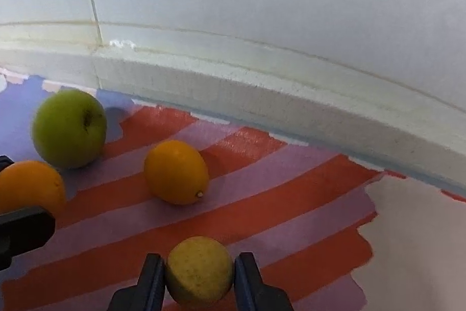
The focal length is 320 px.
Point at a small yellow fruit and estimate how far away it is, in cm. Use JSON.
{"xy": [198, 264], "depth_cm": 10.5}
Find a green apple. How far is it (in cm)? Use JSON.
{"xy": [68, 131], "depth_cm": 16.4}
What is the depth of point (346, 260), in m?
0.147
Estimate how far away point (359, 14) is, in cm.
12.8
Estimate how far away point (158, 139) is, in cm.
19.9
